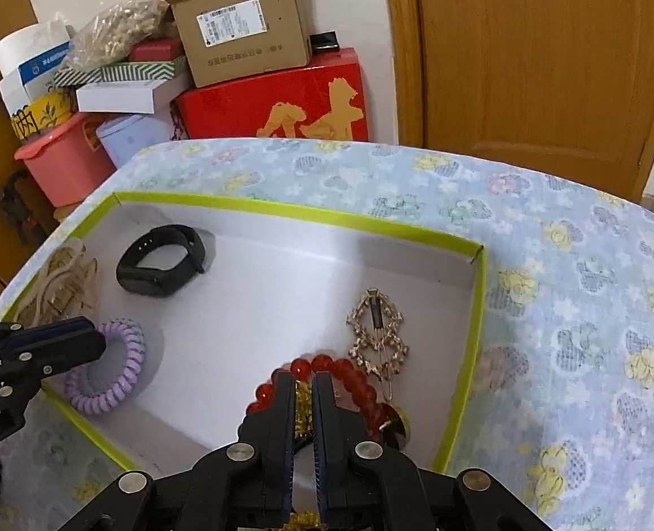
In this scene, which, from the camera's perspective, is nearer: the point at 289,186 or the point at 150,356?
the point at 150,356

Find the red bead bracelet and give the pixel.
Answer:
(343, 369)

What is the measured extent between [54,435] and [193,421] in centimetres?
9.9

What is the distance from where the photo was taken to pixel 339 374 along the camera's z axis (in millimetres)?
139

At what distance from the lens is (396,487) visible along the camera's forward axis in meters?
0.062

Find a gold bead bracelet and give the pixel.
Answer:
[303,408]

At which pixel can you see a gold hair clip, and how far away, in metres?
(376, 335), 0.156 metres

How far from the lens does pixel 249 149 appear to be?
0.320m

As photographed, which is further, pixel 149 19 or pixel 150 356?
pixel 149 19

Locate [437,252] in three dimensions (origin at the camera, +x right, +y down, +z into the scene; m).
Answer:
(0.054, -0.007, 0.165)

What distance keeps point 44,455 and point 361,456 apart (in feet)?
0.621

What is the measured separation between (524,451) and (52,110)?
939 mm

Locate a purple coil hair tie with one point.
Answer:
(111,369)

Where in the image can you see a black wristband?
(162, 262)

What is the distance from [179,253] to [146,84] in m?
0.538

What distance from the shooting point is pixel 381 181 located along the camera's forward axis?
0.829ft

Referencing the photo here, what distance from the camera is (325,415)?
0.296 feet

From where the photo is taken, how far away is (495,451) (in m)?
0.118

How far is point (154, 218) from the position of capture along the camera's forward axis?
0.248 m

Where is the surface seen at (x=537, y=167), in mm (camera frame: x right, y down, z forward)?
(614, -296, 853)

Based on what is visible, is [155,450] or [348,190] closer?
[155,450]

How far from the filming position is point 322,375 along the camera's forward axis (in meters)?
0.116
